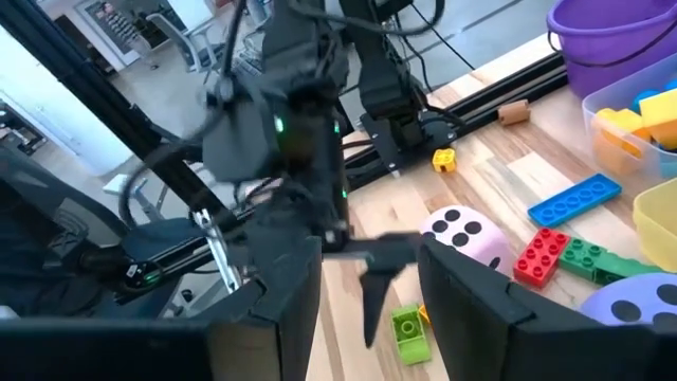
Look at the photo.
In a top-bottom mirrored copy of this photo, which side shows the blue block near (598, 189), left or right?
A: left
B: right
B

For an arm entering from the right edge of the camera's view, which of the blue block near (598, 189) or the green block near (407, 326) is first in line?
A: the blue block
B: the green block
A

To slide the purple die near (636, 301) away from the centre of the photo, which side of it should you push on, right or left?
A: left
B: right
A

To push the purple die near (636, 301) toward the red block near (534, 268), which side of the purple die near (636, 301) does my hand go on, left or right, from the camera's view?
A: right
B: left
A

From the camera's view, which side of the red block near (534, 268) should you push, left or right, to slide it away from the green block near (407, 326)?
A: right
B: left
B

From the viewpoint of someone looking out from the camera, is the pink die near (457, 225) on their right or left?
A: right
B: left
A

